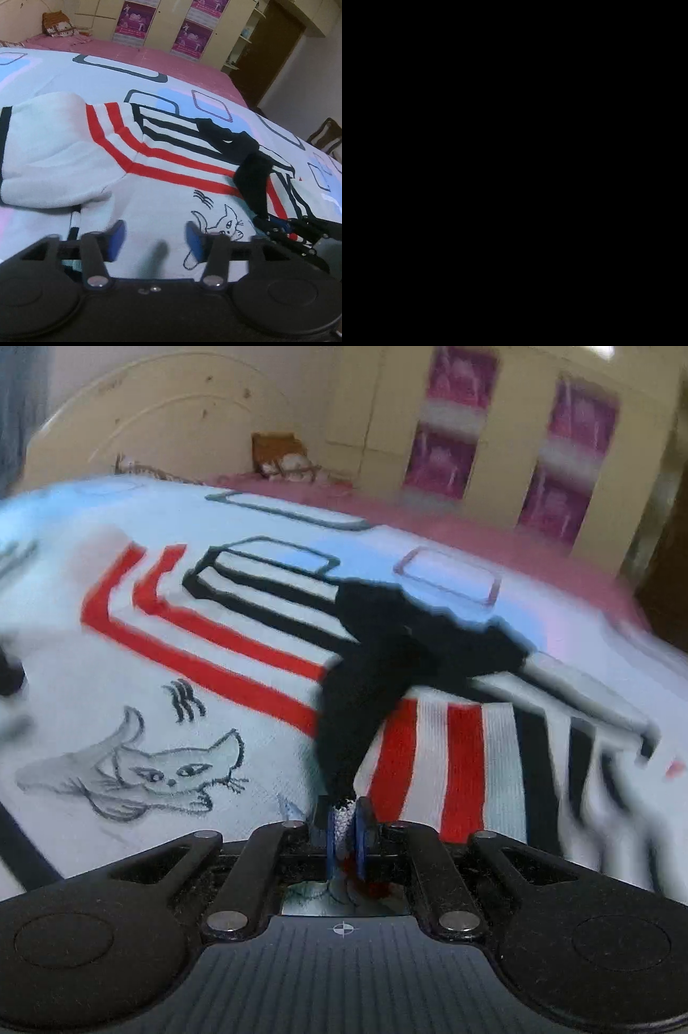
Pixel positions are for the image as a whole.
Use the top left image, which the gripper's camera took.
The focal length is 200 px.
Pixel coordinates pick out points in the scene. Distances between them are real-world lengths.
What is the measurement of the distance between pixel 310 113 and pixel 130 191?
9.930ft

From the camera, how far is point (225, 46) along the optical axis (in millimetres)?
2123

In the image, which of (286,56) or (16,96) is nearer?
(16,96)

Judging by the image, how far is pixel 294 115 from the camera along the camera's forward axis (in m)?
2.514

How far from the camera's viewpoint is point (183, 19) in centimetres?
182.5

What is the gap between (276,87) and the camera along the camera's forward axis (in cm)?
293.7

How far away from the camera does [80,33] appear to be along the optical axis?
1.559 metres

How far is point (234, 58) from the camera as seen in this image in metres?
2.594

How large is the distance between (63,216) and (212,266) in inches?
5.55

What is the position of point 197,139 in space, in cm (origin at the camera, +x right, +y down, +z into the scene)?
(4.5, -5.1, 32.2)

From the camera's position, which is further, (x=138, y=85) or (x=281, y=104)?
(x=281, y=104)

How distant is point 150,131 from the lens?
28.1cm

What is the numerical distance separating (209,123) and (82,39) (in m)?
1.751

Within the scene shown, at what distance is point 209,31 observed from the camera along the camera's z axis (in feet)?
6.431

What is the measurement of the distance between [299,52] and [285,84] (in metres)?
0.710

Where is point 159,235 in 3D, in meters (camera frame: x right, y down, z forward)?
(-0.011, 0.061, 0.178)

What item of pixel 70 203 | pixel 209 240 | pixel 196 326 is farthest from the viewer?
pixel 70 203
